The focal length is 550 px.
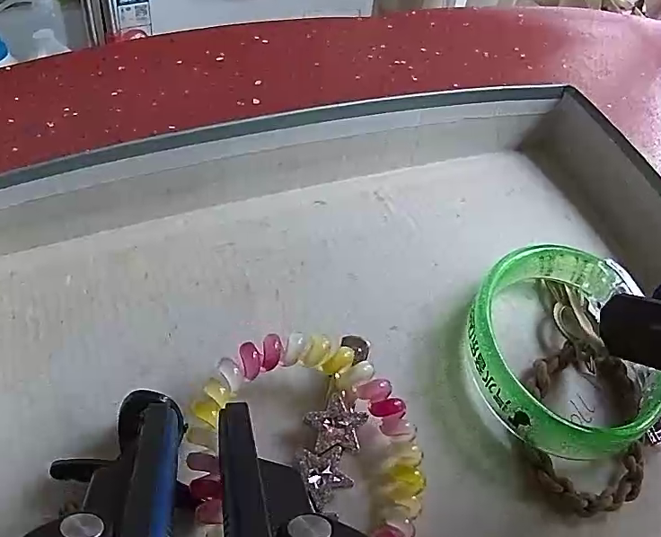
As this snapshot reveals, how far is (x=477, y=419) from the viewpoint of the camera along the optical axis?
160mm

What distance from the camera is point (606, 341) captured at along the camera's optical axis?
15.7 centimetres

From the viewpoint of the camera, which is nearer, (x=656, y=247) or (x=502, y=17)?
(x=656, y=247)

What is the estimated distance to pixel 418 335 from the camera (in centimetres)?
17.6

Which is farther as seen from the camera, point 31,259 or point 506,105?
point 506,105

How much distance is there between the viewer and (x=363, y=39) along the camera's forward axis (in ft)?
0.995

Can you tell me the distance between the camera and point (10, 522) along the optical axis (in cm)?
11.9

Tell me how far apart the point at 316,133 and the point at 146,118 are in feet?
0.297

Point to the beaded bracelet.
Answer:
(312, 356)

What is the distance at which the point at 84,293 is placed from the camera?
0.550 ft

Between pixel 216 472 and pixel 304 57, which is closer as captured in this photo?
pixel 216 472

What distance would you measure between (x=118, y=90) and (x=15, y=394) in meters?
0.165

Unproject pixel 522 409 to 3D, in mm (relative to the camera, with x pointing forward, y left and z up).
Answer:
(145, -55, -38)

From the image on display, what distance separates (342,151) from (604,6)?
0.724 meters

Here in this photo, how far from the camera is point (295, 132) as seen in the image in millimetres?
189

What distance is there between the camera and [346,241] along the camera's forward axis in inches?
7.76

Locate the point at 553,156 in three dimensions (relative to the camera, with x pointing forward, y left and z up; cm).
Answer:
(24.8, -10.9, 5.2)

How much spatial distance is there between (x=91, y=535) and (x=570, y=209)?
0.222 metres
